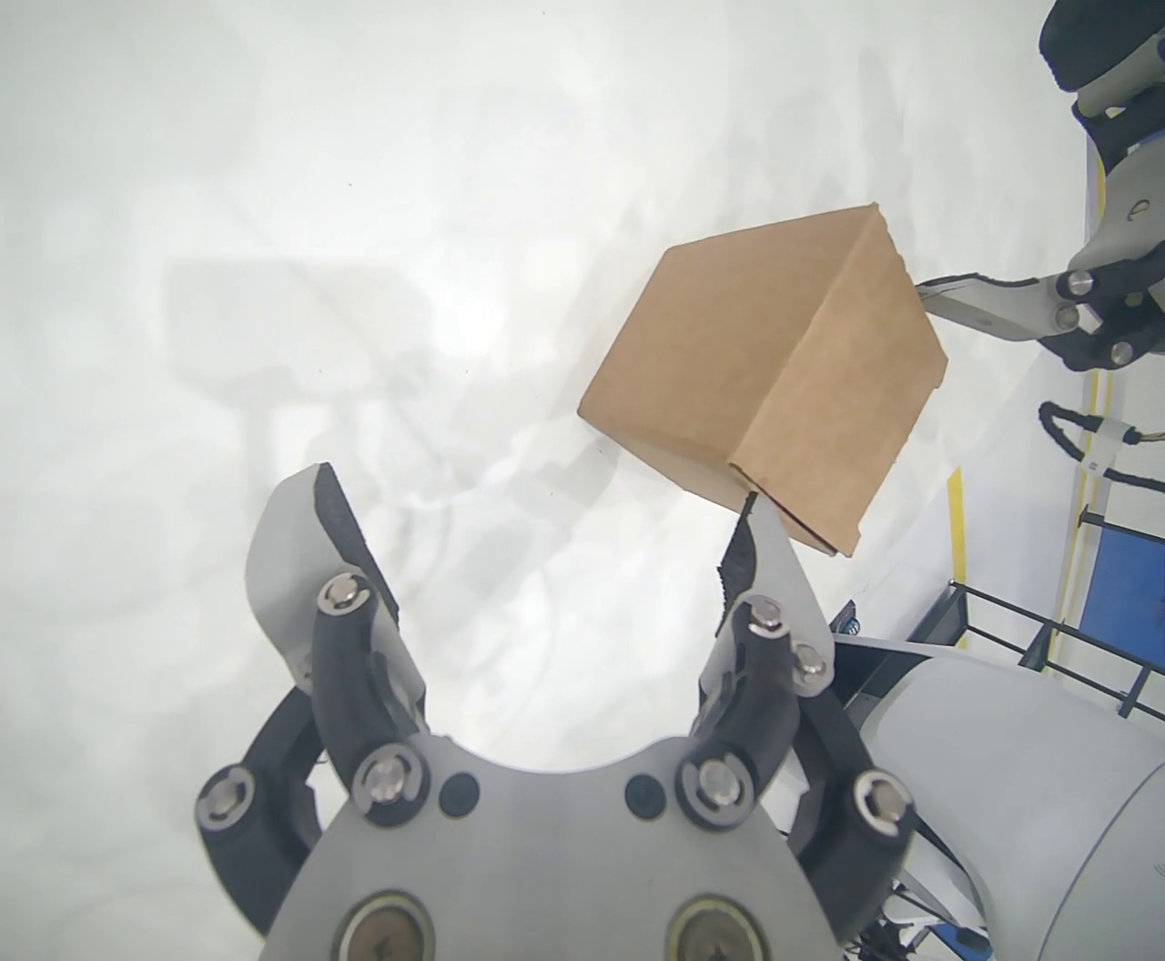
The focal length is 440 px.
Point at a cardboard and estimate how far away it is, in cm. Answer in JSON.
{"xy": [778, 359], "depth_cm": 11.3}
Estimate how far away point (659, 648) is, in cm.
24.9
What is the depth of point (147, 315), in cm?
10.8
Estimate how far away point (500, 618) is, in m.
0.19
